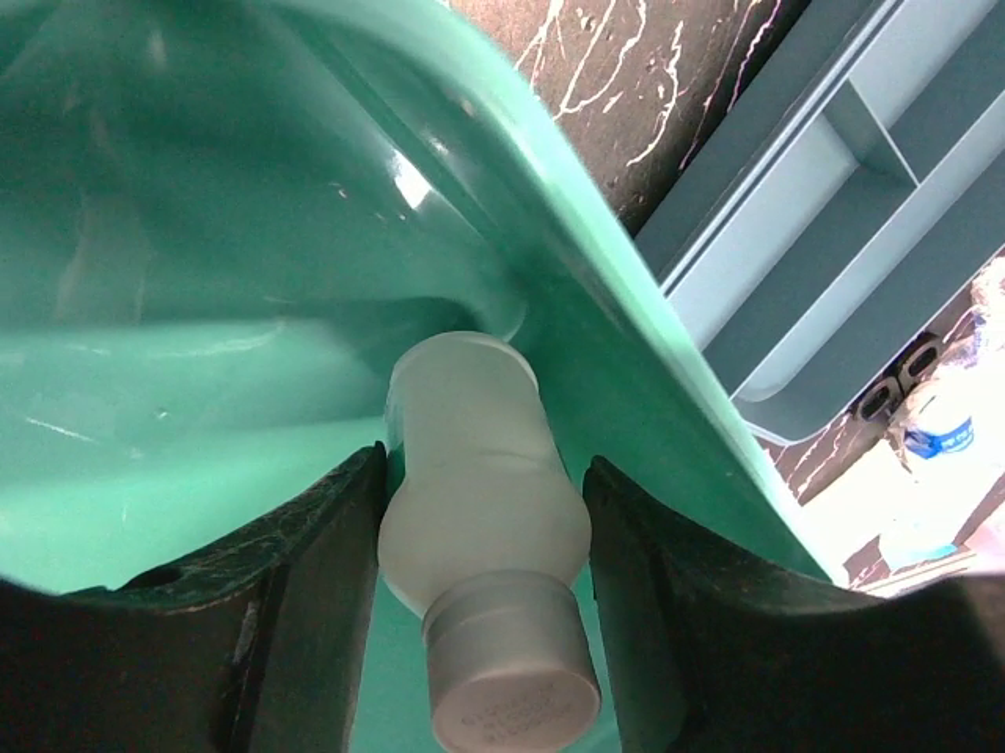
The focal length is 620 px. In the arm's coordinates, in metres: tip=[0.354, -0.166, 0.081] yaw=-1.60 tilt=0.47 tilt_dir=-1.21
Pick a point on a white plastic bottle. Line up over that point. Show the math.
White plastic bottle: pixel (471, 488)
Spot straight below the gripper: (407, 334)
Error right in the picture ≈ -0.014 m (as if seen from straight overhead; perspective puts the point's pixel right of the landing spot)
Error up in the picture ≈ 0.023 m (as if seen from straight overhead; perspective puts the point's pixel below the landing spot)
Picture right, in the arm's axes = (cos(yaw), sin(yaw)) = (cos(-1.60), sin(-1.60)) = (-0.029, -1.000)
Picture up, in the arm's axes = (-sin(yaw), cos(yaw)) = (1.000, -0.029)
Move = error right * picture right + error up * picture up = -0.014 * (-0.029, -1.000) + 0.023 * (1.000, -0.029) = (0.023, 0.013) m
New position = tip + move = (0.354, -0.166) + (0.023, 0.013) = (0.377, -0.153) m
Distance to move = sqrt(0.023^2 + 0.013^2) = 0.026 m
Lined up to begin with (within 0.02 m)? 0.026 >= 0.02, so no
